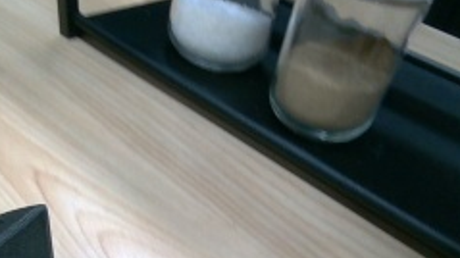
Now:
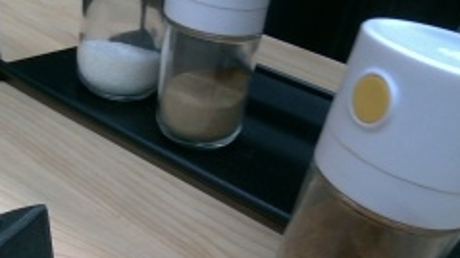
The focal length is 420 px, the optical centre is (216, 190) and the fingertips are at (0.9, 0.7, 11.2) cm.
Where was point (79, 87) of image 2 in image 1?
[170, 51]
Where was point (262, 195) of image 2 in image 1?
[411, 210]
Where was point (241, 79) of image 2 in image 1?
[387, 57]
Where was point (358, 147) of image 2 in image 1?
out of view
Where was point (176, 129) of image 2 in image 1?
[295, 114]
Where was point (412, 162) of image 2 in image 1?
out of view
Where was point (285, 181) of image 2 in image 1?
[441, 195]
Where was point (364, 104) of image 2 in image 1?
out of view
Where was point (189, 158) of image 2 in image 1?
[314, 153]
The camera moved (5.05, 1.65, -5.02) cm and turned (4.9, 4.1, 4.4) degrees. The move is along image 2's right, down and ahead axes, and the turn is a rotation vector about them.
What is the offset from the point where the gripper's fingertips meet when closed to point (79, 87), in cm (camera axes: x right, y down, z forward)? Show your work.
Match in image 1: (170, 51)
Lens distortion: small
Without the rotation = (170, 51) rotated by (-4.9, -4.1, -4.4) degrees = (132, 94)
Disparity in x = 132 - 79 = 53 px
Pixels from centre = 132 - 216 = -84 px
Depth = (focal length × move right - pixels from centre × move ahead) / disparity = (420 × 5.05 - (-84) × (-5.02)) / 53 = (2121 - 421.68) / 53 = 1699.32 / 53 = 32.1 cm
Right of the camera = (x - centre x) × depth / focal length = (79 - 216) × 32.1 / 420 = -10.5 cm
Down from the camera = (y - centre y) × depth / focal length = (87 - 190) × 32.1 / 420 = -7.9 cm
From the fingertips = (right, down, depth) - fingertips = (-10.5, -7.9, 32.1) - (0.9, 0.7, 11.2) = (-11.4, -8.6, 20.9) cm
If I closed now, would that point be between the fingertips? no
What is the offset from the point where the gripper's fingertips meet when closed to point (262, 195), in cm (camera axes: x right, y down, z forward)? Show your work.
Match in image 1: (411, 210)
Lens distortion: small
Without the rotation = (411, 210) rotated by (-4.9, -4.1, -4.4) degrees = (379, 231)
Disparity in x = 379 - 262 = 117 px
Pixels from centre = 379 - 216 = 163 px
Depth = (focal length × move right - pixels from centre × move ahead) / disparity = (420 × 5.05 - 163 × (-5.02)) / 117 = (2121 - (-818.26)) / 117 = 2939.26 / 117 = 25.1 cm
Right of the camera = (x - centre x) × depth / focal length = (262 - 216) × 25.1 / 420 = 2.7 cm
Down from the camera = (y - centre y) × depth / focal length = (195 - 190) × 25.1 / 420 = 0.3 cm
From the fingertips = (right, down, depth) - fingertips = (2.7, 0.3, 25.1) - (0.9, 0.7, 11.2) = (1.8, -0.4, 13.9) cm
If I closed now, would that point be between the fingertips? no
